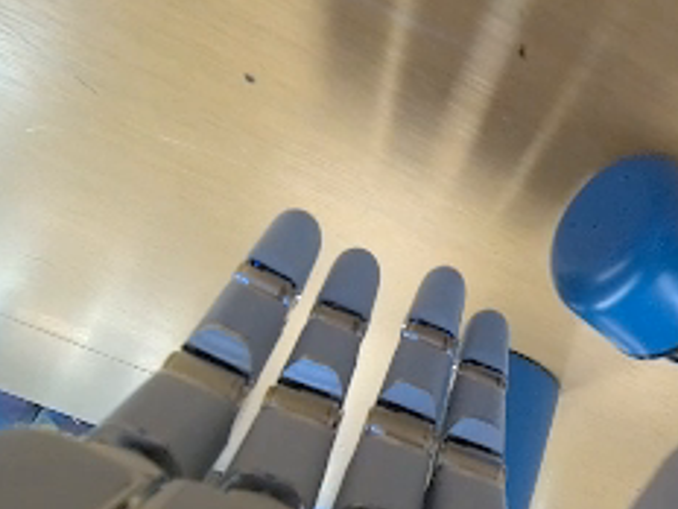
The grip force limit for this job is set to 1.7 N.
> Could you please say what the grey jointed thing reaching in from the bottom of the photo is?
A robot hand
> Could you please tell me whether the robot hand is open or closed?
The robot hand is open, with its fingers extended.
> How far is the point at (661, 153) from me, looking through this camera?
15.9 cm
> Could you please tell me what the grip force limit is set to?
1.7 N
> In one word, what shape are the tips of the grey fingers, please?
Rounded
